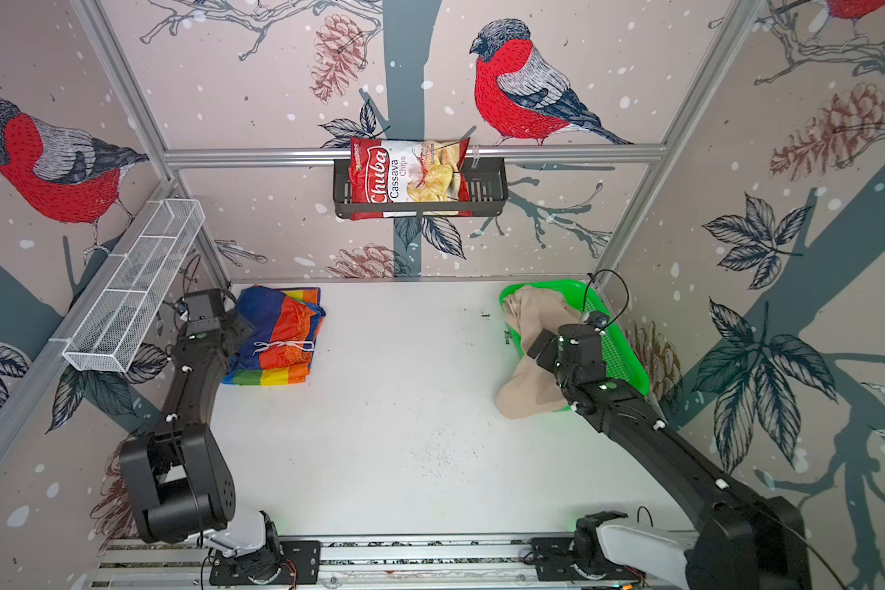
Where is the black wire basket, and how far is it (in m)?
(488, 187), 0.972 m
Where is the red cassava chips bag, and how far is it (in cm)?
(381, 171), 91.0 cm
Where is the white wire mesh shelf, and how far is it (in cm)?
(116, 324), 73.4 cm
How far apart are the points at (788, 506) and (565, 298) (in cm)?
71.1
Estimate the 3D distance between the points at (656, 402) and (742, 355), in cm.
29.3
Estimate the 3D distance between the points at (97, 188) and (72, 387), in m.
0.39
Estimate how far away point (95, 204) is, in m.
0.78
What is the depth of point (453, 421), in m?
0.93
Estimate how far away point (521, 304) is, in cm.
96.7
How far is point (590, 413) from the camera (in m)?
0.60
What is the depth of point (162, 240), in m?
0.90
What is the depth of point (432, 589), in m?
0.72
